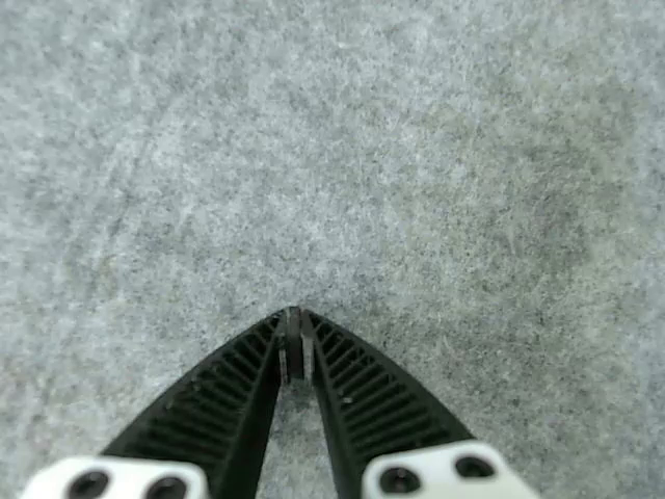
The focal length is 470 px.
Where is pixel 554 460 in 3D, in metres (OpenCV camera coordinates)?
(0.065, 0.060, 0.131)

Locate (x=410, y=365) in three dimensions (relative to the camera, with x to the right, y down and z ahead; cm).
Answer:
(2.5, 3.3, 13.0)

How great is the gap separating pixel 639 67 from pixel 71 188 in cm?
16.1

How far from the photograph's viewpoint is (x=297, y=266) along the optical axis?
0.420 ft

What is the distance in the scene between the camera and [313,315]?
0.117 m

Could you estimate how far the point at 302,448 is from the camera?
0.127m

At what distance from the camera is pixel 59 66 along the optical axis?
0.126m

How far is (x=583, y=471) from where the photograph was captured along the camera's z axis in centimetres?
13.2

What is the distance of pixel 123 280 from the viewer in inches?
4.93

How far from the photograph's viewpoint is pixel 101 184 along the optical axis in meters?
0.125

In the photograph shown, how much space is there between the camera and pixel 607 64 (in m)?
0.134

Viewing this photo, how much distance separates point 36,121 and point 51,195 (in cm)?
2.0

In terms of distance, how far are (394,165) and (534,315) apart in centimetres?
5.7

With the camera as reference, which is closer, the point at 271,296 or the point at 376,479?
the point at 376,479

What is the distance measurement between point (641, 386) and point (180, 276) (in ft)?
0.434

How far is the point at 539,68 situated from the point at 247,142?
0.277 ft

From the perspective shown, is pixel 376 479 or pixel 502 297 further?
pixel 502 297

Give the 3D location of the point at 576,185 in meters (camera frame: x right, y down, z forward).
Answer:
(0.071, -0.016, 0.133)

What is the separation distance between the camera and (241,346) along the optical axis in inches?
4.27

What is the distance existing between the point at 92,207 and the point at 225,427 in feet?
0.238

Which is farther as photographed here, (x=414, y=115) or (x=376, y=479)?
(x=414, y=115)
